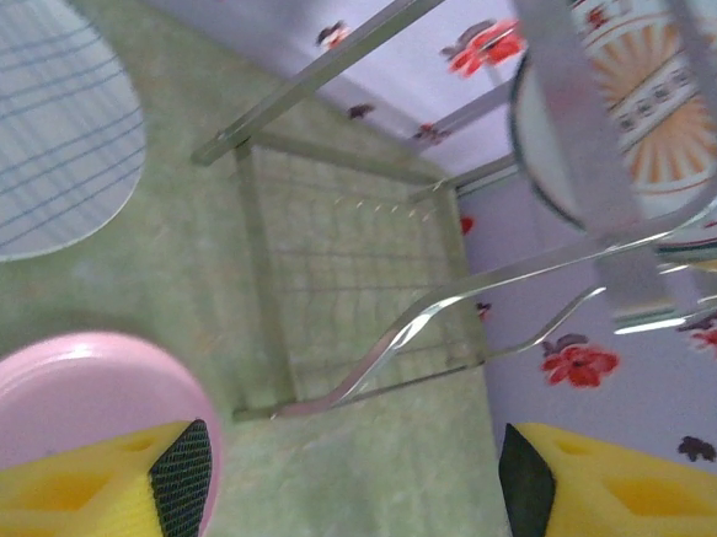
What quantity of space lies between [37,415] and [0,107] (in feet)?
0.761

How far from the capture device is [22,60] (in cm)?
37.8

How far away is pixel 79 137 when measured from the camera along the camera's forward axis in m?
0.397

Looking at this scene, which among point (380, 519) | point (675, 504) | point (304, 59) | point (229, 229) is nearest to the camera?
point (675, 504)

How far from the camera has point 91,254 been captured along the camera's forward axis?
1.286 feet

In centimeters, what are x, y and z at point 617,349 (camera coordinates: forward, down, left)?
(73.3, 12.3, -39.2)

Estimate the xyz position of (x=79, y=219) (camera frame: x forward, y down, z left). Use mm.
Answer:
(377, -39, 222)

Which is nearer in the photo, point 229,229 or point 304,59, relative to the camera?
point 229,229

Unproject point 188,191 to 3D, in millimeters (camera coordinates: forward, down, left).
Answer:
(478, -77, 170)

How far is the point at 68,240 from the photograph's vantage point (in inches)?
14.31

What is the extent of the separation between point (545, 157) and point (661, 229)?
0.317 feet

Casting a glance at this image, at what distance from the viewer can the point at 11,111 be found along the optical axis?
0.362m

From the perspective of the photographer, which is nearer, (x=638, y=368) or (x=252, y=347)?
(x=252, y=347)

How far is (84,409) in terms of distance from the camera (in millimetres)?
356

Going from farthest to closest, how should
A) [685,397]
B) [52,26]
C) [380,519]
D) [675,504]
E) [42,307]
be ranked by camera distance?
[685,397]
[380,519]
[52,26]
[42,307]
[675,504]

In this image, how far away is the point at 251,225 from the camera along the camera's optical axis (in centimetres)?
45.8

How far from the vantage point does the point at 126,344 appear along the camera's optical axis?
0.369 m

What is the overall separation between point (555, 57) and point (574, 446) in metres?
0.261

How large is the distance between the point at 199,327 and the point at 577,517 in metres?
0.422

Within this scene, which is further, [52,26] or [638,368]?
[638,368]

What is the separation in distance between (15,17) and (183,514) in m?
0.460

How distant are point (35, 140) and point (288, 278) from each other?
0.886ft

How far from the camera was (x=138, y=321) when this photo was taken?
1.332ft
